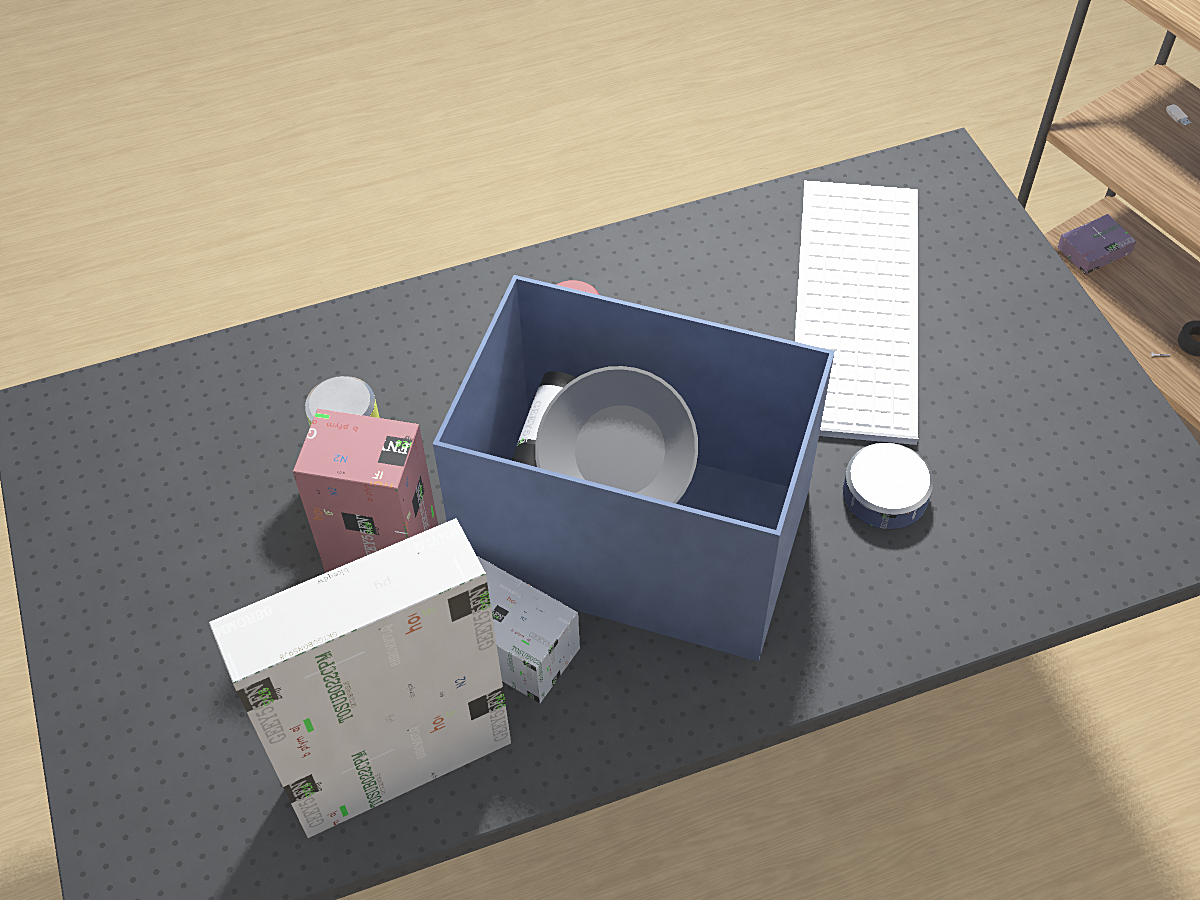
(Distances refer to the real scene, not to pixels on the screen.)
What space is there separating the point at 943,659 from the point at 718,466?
0.957 feet

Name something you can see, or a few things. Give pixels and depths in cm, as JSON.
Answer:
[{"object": "plate", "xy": [620, 433], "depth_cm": 132.6}, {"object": "can", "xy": [887, 486], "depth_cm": 141.8}]

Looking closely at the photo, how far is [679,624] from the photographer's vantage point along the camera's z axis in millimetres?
1341

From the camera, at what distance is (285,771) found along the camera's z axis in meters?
1.146

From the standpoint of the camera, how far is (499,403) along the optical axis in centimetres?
138.4

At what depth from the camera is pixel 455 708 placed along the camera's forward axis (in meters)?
1.202

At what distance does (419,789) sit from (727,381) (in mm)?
462

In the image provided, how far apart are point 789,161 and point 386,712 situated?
1.924 meters

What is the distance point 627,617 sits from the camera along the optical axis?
4.469ft

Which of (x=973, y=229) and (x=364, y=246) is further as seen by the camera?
(x=364, y=246)

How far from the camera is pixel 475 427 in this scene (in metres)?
1.325

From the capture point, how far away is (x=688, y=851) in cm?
203.9

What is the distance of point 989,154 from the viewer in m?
2.836

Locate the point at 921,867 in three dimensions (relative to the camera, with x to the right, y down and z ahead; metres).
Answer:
(0.446, 0.579, 2.022)

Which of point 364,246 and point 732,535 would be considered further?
point 364,246

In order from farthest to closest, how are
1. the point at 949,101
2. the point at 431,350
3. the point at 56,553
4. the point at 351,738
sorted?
the point at 949,101
the point at 431,350
the point at 56,553
the point at 351,738

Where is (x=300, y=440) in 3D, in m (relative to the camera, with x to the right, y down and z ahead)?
(-0.309, -0.010, 1.502)

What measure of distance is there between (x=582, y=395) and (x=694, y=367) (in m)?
0.111
